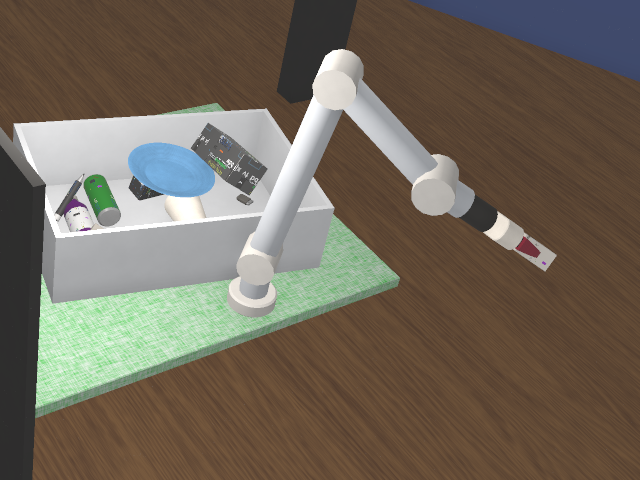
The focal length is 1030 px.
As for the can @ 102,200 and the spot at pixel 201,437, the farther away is the spot at pixel 201,437.
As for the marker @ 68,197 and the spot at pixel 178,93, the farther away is the spot at pixel 178,93.
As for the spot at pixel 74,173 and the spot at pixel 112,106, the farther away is the spot at pixel 112,106.
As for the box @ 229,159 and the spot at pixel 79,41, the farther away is the spot at pixel 79,41.
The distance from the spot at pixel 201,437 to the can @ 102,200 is 1.0 meters.
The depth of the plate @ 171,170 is 2.3 meters.
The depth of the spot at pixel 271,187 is 2.5 meters.
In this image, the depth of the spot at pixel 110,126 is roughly 2.3 meters.
